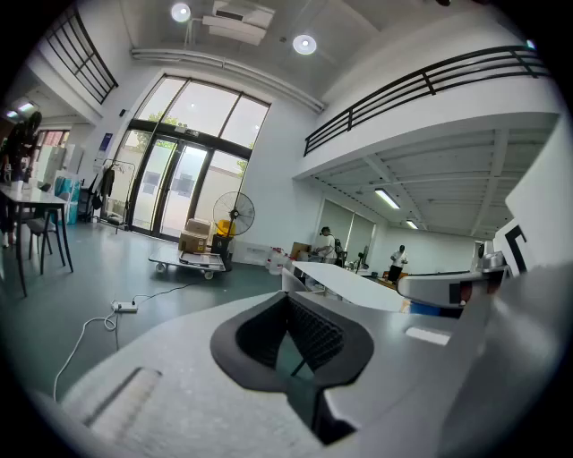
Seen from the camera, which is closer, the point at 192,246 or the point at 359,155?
the point at 359,155

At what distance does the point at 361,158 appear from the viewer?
228.4 centimetres

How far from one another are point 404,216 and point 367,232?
1.696m

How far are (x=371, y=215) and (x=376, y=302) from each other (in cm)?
571.6

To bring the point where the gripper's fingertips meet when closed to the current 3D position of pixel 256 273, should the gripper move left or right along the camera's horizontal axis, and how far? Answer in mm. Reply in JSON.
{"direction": "left", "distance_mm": 629}

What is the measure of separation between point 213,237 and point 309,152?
3.264m

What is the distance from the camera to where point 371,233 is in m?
5.554

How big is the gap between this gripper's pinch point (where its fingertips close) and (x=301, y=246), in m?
3.846

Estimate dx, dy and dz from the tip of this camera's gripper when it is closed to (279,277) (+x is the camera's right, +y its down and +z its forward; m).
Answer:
(-0.151, 1.079, 2.629)

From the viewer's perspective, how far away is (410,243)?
4710 millimetres

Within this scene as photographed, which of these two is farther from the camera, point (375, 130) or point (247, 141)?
point (247, 141)

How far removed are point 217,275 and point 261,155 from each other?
2953 mm

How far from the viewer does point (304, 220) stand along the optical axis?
390.0cm

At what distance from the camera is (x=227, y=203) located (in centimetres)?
316.8

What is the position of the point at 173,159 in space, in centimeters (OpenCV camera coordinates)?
(-274.8, -157.6, 251.4)

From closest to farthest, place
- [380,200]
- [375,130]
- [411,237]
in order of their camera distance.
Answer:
[375,130] → [380,200] → [411,237]

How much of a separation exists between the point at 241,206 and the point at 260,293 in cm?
192.1

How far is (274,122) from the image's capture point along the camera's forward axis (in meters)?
3.305

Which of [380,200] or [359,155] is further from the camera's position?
[380,200]

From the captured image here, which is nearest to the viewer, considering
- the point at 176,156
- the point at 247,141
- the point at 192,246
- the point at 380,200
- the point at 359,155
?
the point at 359,155

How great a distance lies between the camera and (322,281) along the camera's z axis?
36.07 inches

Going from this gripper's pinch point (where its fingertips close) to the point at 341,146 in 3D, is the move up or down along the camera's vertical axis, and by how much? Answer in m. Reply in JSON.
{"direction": "up", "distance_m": 1.414}

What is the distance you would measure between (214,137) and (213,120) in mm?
568

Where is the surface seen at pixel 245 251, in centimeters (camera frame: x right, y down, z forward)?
(-96.4, 64.9, 308.0)

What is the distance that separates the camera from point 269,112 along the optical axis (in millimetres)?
3225

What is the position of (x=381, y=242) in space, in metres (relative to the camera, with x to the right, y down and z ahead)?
(4.748, 0.923, 5.886)

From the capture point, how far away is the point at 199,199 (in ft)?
9.648
